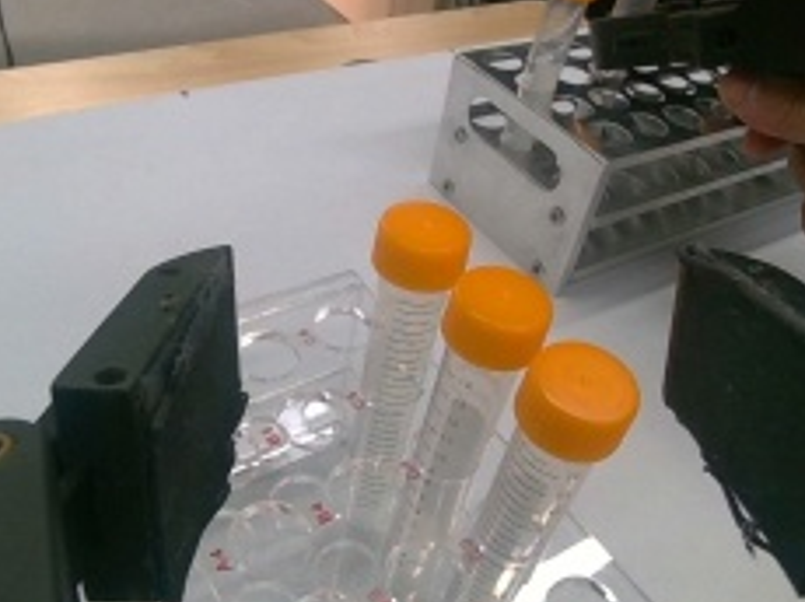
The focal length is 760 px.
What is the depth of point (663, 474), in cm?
27.9
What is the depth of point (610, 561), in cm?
16.9
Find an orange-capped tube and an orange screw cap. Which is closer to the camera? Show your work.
Orange-capped tube: pixel (575, 404), depth ≈ 13.4 cm
Orange screw cap: pixel (421, 243), depth ≈ 16.3 cm
Comparison: 13.4 < 16.3
Closer to the camera: orange-capped tube
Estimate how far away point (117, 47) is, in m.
2.016
